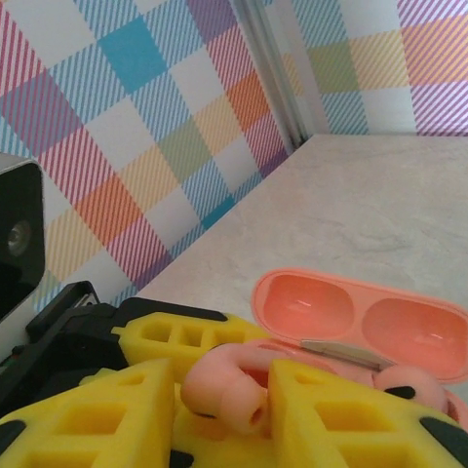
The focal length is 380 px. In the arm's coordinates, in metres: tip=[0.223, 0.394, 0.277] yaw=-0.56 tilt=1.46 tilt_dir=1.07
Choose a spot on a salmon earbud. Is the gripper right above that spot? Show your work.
Salmon earbud: pixel (221, 384)
Spot straight below the gripper: (218, 379)
Offset right in the image ≈ 0.004 m
Offset up in the image ≈ -0.007 m
Image right, in the arm's axes = (cos(yaw), sin(yaw)) = (cos(-0.56), sin(-0.56)) = (0.847, -0.531)
Image up, in the arm's axes = (-sin(yaw), cos(yaw)) = (0.531, 0.847)
Move = offset right × image right + offset up × image up = 0.004 × (0.847, -0.531) + (-0.007) × (0.531, 0.847) = (0.000, -0.008) m
Target = tip + move = (0.223, 0.394) + (0.000, -0.008) = (0.223, 0.386) m
Length of the move = √(0.000² + (-0.008)²) = 0.008 m
Lined up (within 0.02 m)? 0.008 < 0.02, so yes
